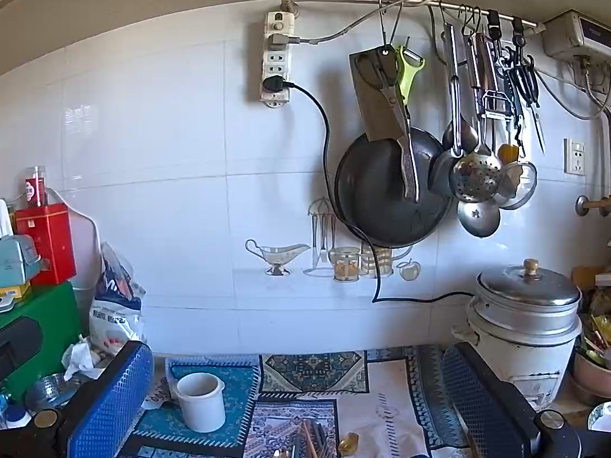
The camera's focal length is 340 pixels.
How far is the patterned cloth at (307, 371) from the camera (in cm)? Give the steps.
True size ≈ 23.9 cm
Edge pixels: (262, 371), (365, 371)
Apparent size = 365 - 262 = 103 px
Distance = focal length * true size / apparent size = 340 * 23.9 / 103 = 78.9 cm
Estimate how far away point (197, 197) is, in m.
0.700
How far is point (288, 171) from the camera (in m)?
0.678
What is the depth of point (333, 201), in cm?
68.8
